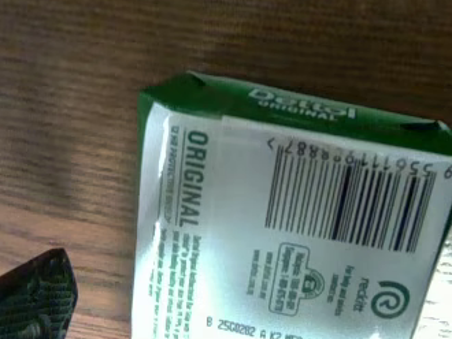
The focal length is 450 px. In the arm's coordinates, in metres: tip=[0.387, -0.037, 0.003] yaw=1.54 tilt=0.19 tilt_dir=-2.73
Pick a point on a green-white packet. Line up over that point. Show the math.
Green-white packet: pixel (297, 189)
Going straight down, the gripper lands at: (285, 274)
Offset right in the image ≈ 0.003 m
Offset up in the image ≈ 0.027 m
Image right, in the arm's axes = (cos(yaw), sin(yaw)) = (cos(1.54), sin(1.54)) = (0.031, 1.000)
Image up, in the arm's axes = (-sin(yaw), cos(yaw)) = (-1.000, 0.031)
Move = offset right × image right + offset up × image up = 0.003 × (0.031, 1.000) + 0.027 × (-1.000, 0.031) = (-0.027, 0.004) m
Goal = tip + move = (0.387, -0.037) + (-0.027, 0.004) = (0.360, -0.033) m
Distance to move = √((-0.027)² + 0.004²) = 0.027 m
Lined up before moving (within 0.02 m)? 0.027 ≥ 0.02, so no
